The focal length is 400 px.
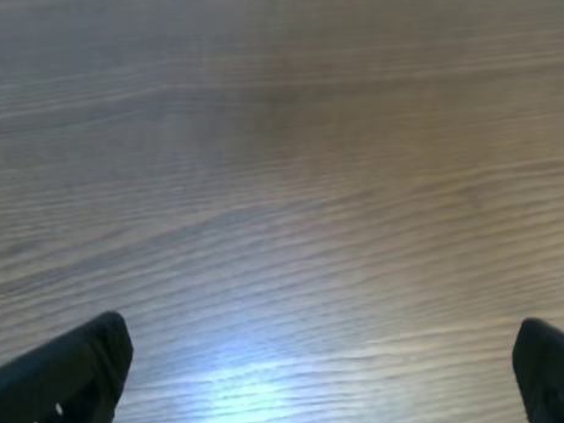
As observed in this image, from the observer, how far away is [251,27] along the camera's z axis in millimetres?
341

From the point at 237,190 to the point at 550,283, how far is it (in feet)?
0.916

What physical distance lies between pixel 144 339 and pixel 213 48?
0.793 ft

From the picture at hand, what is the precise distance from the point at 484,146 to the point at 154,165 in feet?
0.915

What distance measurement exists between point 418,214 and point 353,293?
0.087m

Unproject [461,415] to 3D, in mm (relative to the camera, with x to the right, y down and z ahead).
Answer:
(148, 168, 312)

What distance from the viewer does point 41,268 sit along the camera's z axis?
322 mm

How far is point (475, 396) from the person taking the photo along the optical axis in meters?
0.313

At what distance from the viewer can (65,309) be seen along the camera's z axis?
320 mm

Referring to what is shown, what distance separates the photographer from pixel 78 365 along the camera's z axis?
0.274 ft

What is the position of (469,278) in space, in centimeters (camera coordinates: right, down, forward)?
(15.9, 5.7, 32.2)

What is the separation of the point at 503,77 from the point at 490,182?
98 mm

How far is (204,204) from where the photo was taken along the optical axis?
0.328 meters

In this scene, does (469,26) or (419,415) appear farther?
(469,26)

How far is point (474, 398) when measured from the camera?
0.313 meters

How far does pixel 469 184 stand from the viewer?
1.082 feet

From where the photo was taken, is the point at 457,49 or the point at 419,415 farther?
the point at 457,49

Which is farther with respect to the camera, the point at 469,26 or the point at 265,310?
the point at 469,26

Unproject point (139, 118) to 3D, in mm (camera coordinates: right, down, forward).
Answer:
(-114, -75, 333)

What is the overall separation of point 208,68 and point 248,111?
0.159 feet

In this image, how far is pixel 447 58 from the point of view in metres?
0.340
